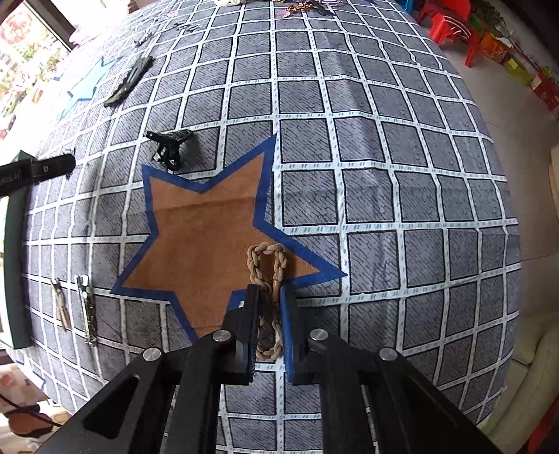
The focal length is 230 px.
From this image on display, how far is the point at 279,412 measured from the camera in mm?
115

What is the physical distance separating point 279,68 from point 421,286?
0.20 m

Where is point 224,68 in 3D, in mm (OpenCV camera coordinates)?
(-48, -148, 170)

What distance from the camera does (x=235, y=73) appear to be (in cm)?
16.7

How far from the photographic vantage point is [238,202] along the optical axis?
0.468 feet

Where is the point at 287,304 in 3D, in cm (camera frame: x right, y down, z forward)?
(0.4, 3.6, 10.0)

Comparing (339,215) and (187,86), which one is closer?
(339,215)

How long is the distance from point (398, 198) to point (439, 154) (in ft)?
0.21

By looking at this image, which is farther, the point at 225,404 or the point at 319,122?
the point at 319,122

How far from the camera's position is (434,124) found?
0.15 metres

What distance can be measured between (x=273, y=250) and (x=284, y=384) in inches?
3.42

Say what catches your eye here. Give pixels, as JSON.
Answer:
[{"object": "tan braided rope bracelet", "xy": [268, 258]}]

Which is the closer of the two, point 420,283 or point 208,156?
point 420,283

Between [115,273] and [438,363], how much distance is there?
0.25 meters

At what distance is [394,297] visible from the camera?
12.5 centimetres

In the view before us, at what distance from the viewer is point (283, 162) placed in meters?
0.15

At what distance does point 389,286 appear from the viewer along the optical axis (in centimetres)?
12.6

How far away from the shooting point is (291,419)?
0.11m
